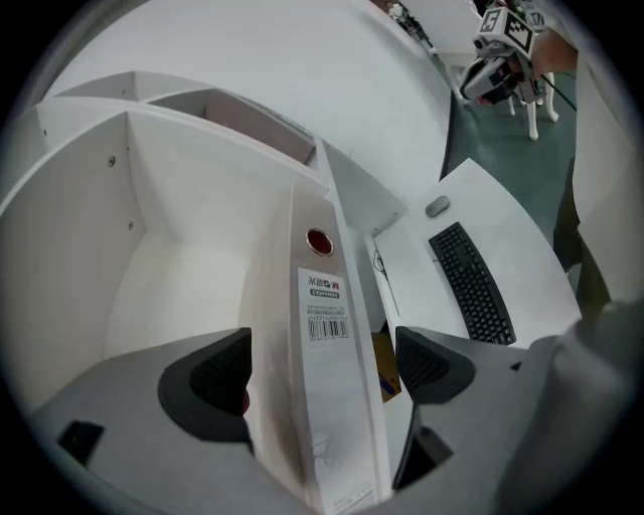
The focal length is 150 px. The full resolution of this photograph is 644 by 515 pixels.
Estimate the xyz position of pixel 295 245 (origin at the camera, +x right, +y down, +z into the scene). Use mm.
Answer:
(-22, -7, 117)

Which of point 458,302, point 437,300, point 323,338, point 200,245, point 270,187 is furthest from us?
point 437,300

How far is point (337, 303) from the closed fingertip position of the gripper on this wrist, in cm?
1.7

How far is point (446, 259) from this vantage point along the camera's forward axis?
1.445ft

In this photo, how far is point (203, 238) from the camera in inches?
9.85

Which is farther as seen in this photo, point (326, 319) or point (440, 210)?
point (440, 210)

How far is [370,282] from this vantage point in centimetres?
82.1

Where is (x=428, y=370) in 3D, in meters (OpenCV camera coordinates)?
(0.060, 0.066, 0.064)

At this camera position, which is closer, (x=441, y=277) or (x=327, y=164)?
(x=327, y=164)

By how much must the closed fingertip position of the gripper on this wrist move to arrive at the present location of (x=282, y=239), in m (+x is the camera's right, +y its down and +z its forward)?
(-0.045, -0.067, 0.024)

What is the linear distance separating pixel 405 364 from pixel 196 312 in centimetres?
30.7

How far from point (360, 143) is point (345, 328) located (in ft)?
2.503

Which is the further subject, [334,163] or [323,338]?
[334,163]

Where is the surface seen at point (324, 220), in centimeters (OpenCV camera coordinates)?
(0.1, -3.6, 15.8)

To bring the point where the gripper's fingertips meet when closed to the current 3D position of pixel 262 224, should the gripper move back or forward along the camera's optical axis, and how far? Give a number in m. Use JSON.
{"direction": "forward", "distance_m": 0.144}

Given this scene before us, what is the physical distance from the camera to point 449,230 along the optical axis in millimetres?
448

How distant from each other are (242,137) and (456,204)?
66.9 centimetres

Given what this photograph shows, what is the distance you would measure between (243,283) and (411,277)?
1.878ft

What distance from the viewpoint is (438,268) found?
0.468m

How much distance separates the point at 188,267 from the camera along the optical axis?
234mm

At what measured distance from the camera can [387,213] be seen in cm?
65.3

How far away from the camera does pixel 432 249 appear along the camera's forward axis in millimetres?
500

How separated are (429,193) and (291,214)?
2.214ft

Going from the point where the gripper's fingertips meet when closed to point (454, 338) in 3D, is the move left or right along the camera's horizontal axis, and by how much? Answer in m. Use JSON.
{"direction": "right", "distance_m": 0.067}

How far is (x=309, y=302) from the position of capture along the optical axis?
0.326 feet

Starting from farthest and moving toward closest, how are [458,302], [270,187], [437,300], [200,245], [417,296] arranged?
[417,296]
[437,300]
[458,302]
[200,245]
[270,187]

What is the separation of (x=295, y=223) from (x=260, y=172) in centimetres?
11.1
